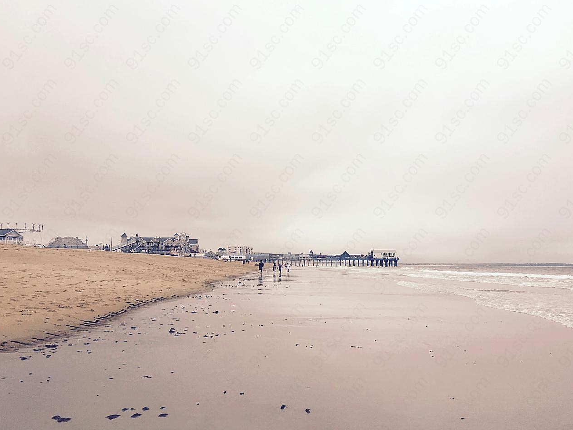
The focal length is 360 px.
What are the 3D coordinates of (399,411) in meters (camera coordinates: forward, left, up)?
(5.43, -1.70, -2.94)

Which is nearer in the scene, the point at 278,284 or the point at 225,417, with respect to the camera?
the point at 225,417

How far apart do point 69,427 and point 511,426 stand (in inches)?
228

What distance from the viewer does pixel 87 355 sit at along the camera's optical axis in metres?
7.98

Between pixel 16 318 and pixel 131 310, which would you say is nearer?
pixel 16 318

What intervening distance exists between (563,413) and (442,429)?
2142 mm

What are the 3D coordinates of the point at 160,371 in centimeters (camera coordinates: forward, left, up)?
(697, 242, -301)

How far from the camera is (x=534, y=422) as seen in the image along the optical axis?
510 centimetres

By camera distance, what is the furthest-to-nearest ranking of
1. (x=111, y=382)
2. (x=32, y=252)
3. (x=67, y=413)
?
(x=32, y=252)
(x=111, y=382)
(x=67, y=413)

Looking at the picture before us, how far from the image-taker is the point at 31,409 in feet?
16.6

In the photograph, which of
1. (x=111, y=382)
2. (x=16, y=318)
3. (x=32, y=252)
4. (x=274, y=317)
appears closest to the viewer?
(x=111, y=382)

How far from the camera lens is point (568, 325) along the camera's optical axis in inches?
521

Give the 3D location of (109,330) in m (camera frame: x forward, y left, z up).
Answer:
(10.86, 5.27, -3.44)

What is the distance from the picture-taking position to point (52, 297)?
13.9m

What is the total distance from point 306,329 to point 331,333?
0.96 metres

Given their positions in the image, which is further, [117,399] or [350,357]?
[350,357]

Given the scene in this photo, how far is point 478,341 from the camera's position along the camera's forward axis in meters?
10.5

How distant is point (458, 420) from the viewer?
5148 millimetres

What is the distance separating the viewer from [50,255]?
33001 mm

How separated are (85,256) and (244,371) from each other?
124 ft

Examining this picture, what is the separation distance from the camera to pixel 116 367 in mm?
7144

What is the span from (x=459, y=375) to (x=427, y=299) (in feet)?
52.0

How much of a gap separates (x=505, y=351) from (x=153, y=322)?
10568mm
